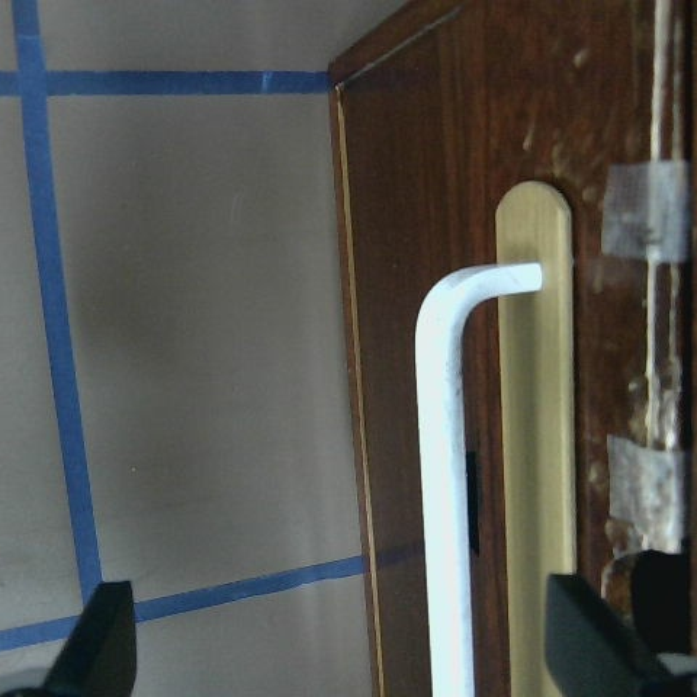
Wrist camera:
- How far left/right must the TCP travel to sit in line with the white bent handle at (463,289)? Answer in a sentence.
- Centering the tool tip on the white bent handle at (463,289) calls for a sideways translation of 3.3cm right.
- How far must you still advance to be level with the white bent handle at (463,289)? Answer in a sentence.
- Looking down the gripper's axis, the fingertips are behind the white bent handle at (463,289) by 1.7cm.
